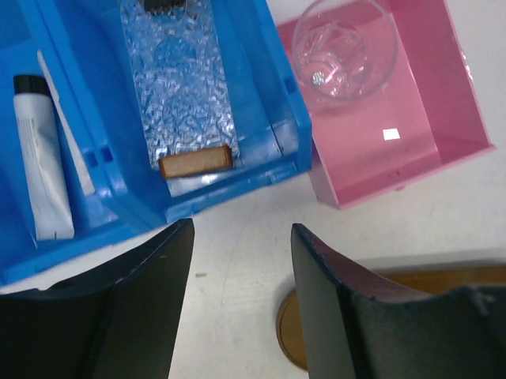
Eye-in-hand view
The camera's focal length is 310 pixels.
Compared with the fingertips, the blue compartmented bin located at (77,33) sits off to the side by 5.0 inches left.
Compared with the fingertips, the pink box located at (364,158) sits off to the side by 4.9 inches right.
Compared with the fingertips, the dark cap located at (25,83) sits off to the side by 8.2 inches left.
The along-axis distance from the fingertips to the pink box works out to 6.4 inches.
The camera is separated from the blue compartmented bin by 9.1 inches.
In the gripper's forward direction, the gap from the tips to the dark cap located at (25,83) measures 6.9 inches.
